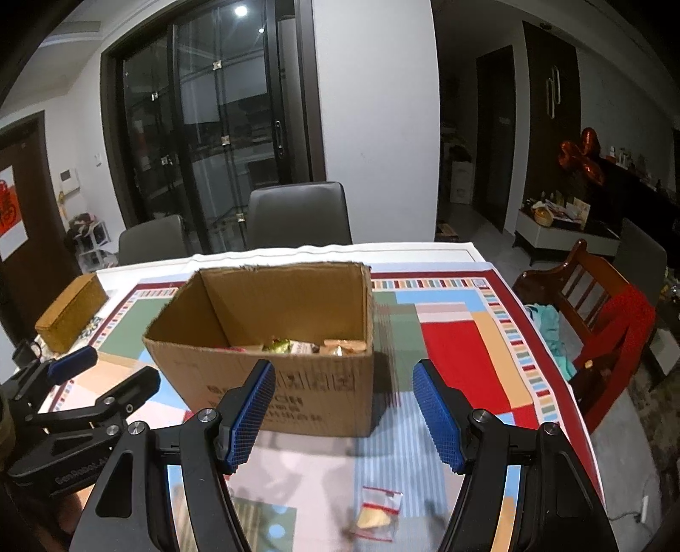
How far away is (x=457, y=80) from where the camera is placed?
2.48 meters

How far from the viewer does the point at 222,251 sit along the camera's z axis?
1.72 m

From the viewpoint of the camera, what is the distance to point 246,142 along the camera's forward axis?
1255 mm

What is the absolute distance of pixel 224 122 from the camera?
3.842 ft

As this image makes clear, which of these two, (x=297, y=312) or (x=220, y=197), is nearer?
(x=297, y=312)

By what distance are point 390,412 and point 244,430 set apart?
0.865 feet

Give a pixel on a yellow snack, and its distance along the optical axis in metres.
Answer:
(378, 512), 0.191 metres

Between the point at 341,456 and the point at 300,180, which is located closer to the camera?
the point at 341,456

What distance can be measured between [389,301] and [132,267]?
35.35 inches

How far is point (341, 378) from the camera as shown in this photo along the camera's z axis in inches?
7.84

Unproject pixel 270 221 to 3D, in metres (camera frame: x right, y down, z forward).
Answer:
(-0.268, -0.262, 0.909)

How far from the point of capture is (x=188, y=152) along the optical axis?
4.176ft

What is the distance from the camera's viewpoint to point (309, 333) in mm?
369

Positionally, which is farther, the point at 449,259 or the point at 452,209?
the point at 452,209

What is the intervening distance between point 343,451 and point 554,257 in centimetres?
251.7

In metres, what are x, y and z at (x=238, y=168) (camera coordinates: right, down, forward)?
(-0.629, -0.742, 1.351)

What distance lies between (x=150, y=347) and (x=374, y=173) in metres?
1.28

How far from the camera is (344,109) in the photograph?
105.0 centimetres
